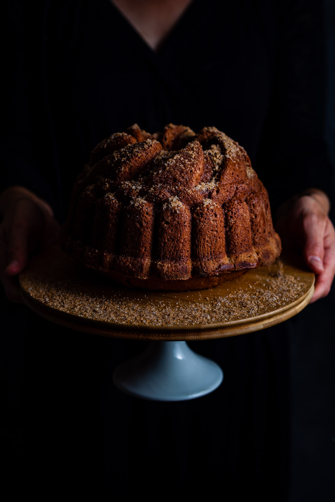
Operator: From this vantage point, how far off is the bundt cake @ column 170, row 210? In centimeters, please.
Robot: 61.4
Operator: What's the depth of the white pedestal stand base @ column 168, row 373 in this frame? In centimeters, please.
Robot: 69.7
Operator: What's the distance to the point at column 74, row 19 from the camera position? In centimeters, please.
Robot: 84.1
